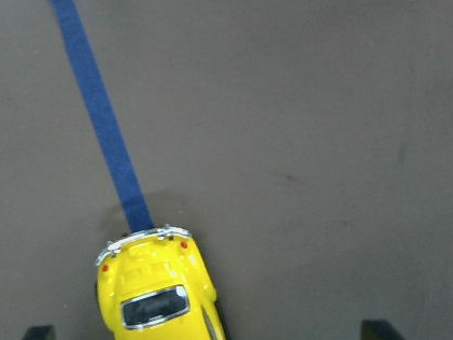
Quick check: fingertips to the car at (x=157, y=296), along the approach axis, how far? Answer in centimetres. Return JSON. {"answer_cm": 3.0}
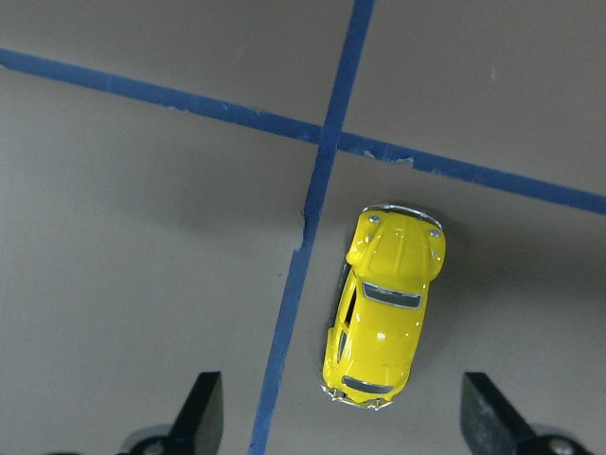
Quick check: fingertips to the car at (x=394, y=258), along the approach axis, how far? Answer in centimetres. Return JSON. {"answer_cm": 5.7}
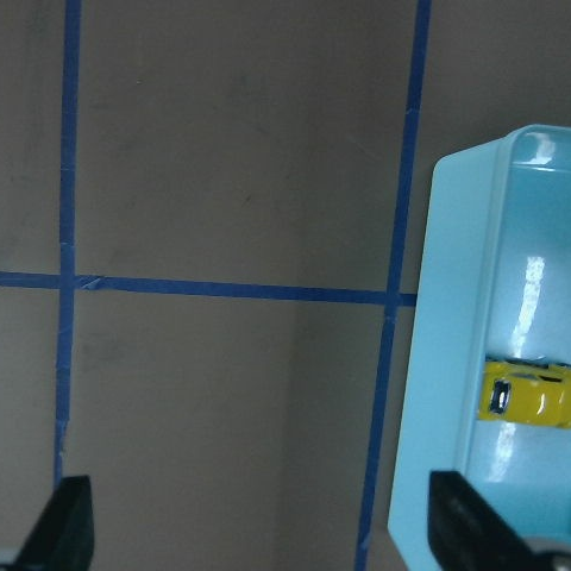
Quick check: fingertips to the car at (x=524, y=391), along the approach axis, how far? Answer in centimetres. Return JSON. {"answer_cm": 23.1}
